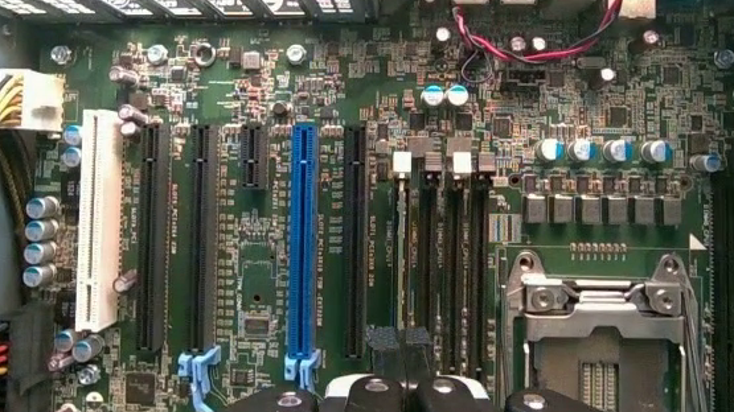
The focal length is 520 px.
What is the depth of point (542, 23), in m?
0.210
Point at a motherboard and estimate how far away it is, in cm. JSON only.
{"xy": [324, 189], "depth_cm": 21.2}
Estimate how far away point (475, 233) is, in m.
0.207
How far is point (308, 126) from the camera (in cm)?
20.4
